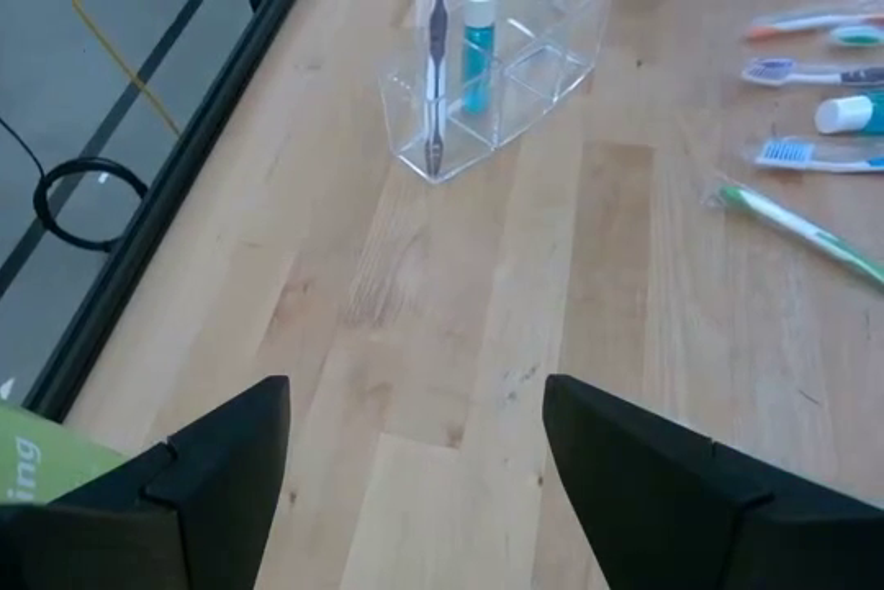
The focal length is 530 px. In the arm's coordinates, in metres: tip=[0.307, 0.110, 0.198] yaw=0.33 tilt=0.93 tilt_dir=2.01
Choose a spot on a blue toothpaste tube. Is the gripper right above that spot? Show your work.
Blue toothpaste tube: pixel (480, 33)
Where the gripper would land: (441, 542)
Gap right in the image ≈ 0.054 m
Gap up in the image ≈ 0.308 m
Image right, in the arm's axes = (cos(yaw), sin(yaw)) = (cos(0.33), sin(0.33)) = (0.946, 0.324)
Image up, in the arm's axes = (-sin(yaw), cos(yaw)) = (-0.324, 0.946)
Move = gap right * image right + gap up * image up = 0.054 * (0.946, 0.324) + 0.308 * (-0.324, 0.946) = (-0.049, 0.309) m
Goal = tip + move = (0.307, 0.110) + (-0.049, 0.309) = (0.258, 0.419) m
Length of the move = sqrt((-0.049)^2 + 0.309^2) = 0.313 m
Lined up (within 0.02 m)? 0.313 >= 0.02, so no
